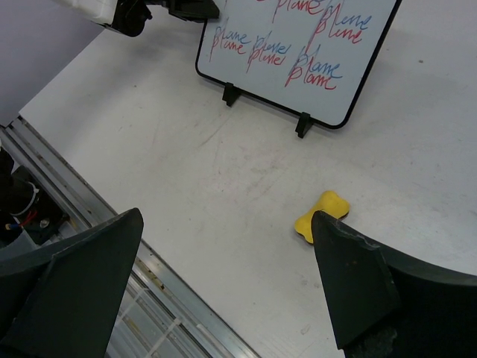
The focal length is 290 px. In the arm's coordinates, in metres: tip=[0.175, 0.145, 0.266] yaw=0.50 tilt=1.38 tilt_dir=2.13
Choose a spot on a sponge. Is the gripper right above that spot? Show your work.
Sponge: pixel (326, 203)
Where the gripper would land: (289, 287)
Offset right in the picture ~ 0.058 m
Offset up in the picture ~ 0.098 m
Picture right, in the arm's axes = (cos(yaw), sin(yaw)) = (cos(0.50), sin(0.50)) = (0.878, 0.479)
Picture up, in the arm's axes = (-sin(yaw), cos(yaw)) = (-0.479, 0.878)
Move = offset right * picture right + offset up * picture up = 0.058 * (0.878, 0.479) + 0.098 * (-0.479, 0.878) = (0.004, 0.114) m
New position = tip + move = (0.175, 0.145) + (0.004, 0.114) = (0.179, 0.259) m
Distance to move = sqrt(0.004**2 + 0.114**2) = 0.114 m
Lined up (within 0.02 m)? 0.114 >= 0.02, so no
